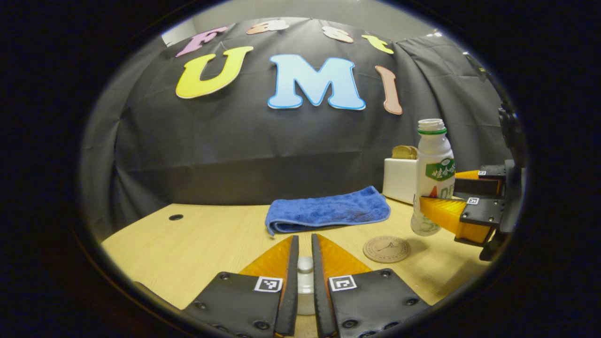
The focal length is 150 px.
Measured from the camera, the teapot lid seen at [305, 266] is 0.08 m away.
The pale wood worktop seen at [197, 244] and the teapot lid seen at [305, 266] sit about 0.31 m from each other.
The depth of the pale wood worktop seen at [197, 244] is 0.24 m.
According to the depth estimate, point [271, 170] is 0.54 m from the camera.
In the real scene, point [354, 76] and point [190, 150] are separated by 0.78 m, point to point.
